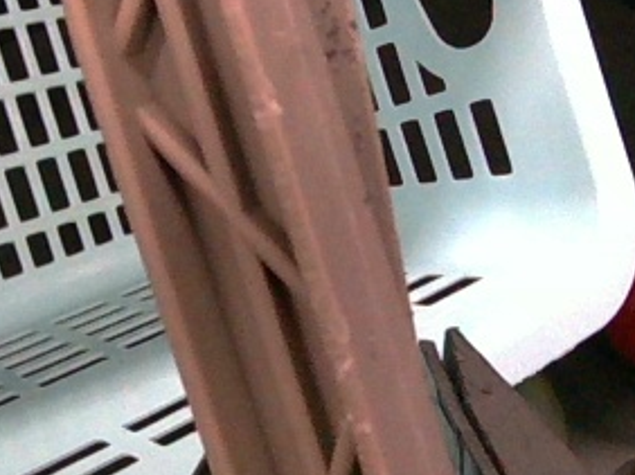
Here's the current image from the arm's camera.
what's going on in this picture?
a close-up of a long reddish-brown ribbed piece in front of a pale blue-white slotted plastic basket, with a dark gripper tip near the bottom.
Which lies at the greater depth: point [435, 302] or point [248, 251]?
point [435, 302]
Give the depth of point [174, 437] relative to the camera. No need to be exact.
0.23 m
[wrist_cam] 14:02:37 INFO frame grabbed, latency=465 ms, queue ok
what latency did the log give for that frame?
465 ms
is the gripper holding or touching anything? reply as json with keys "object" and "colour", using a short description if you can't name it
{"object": "long ribbed bar, probably plastic", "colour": "reddish brown"}
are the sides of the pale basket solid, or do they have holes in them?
they have holes, with rows of slots cut through them.
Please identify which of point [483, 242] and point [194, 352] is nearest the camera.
point [194, 352]
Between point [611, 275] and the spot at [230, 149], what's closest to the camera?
the spot at [230, 149]
